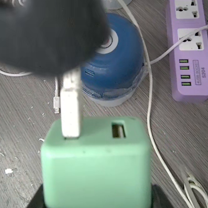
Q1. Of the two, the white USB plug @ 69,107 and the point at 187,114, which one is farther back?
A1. point at 187,114

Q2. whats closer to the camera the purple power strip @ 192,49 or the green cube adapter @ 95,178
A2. green cube adapter

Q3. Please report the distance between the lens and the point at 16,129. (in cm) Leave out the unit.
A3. 32.3

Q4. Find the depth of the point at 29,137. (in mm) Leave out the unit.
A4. 317

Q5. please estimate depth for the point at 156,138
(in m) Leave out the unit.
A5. 0.296

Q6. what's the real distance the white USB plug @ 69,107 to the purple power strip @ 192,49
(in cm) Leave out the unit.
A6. 26.2

